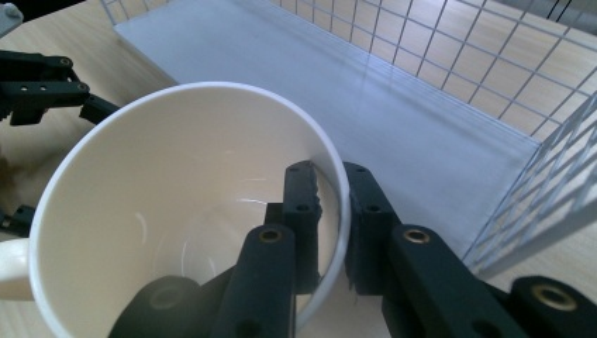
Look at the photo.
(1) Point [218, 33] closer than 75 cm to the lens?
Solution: yes
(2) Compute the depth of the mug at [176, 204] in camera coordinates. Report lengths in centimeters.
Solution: approx. 17.1 cm
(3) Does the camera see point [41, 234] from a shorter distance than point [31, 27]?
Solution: yes
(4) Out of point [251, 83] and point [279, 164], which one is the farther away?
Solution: point [251, 83]
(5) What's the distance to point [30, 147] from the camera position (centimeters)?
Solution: approx. 25.3 cm
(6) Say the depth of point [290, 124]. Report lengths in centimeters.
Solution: approx. 12.4 cm
